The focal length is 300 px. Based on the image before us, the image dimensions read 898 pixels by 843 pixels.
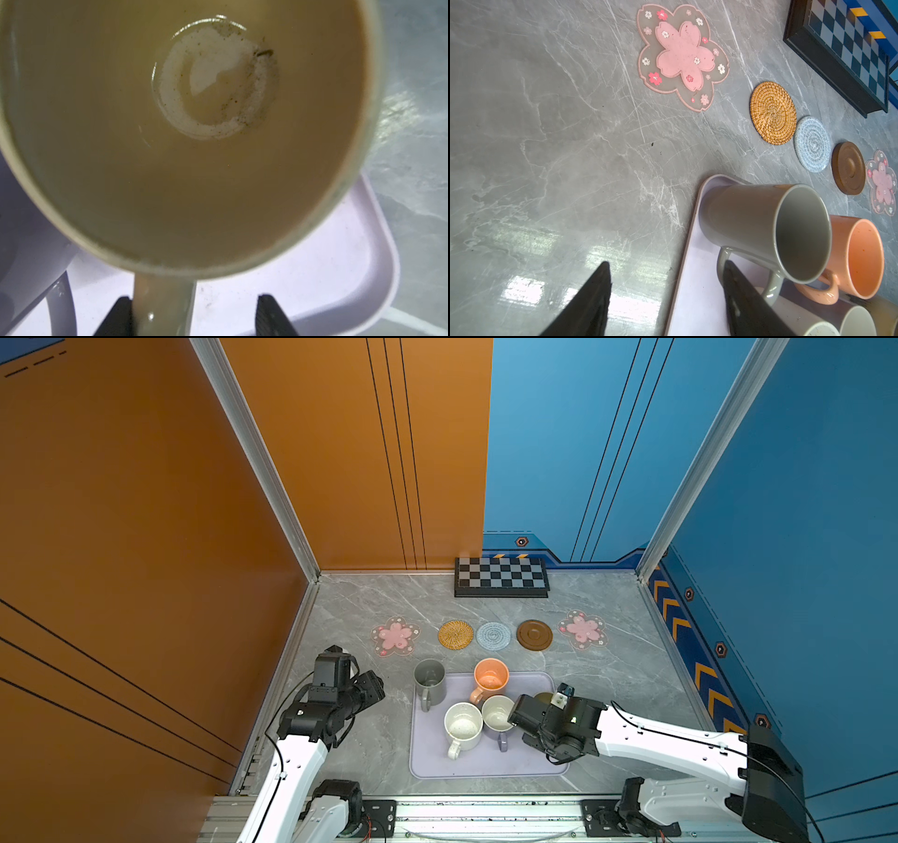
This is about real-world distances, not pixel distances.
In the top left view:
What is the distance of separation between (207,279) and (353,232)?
11.2cm

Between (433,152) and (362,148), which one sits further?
(433,152)

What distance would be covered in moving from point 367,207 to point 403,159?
0.028 m

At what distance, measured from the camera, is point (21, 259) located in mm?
100

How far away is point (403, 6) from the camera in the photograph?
0.137 metres

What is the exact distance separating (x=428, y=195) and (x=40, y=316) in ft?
0.734

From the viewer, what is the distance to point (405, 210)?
0.159 m

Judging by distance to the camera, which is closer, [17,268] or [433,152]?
[17,268]

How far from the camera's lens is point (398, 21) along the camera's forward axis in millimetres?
138

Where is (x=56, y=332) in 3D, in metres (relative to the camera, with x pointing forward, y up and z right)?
(0.146, -0.073, -0.080)

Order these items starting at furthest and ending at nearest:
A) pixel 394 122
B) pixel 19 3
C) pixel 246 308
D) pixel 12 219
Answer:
pixel 246 308 → pixel 394 122 → pixel 12 219 → pixel 19 3

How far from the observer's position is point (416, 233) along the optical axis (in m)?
0.161

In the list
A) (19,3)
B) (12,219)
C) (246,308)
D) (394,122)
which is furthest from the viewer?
(246,308)

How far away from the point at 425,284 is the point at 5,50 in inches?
7.74

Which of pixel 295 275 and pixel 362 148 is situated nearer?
pixel 362 148

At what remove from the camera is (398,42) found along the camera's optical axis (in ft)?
0.460

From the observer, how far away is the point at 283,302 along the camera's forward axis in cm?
17.1

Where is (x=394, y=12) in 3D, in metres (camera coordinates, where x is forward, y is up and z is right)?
(0.137, 0.065, 0.075)

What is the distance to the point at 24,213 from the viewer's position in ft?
0.338

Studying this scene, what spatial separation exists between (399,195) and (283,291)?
73 millimetres

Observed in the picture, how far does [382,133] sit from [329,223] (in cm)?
4.8

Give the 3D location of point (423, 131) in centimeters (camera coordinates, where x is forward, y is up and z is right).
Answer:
(14.9, 1.7, 9.1)

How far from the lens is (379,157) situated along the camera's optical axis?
0.503 ft
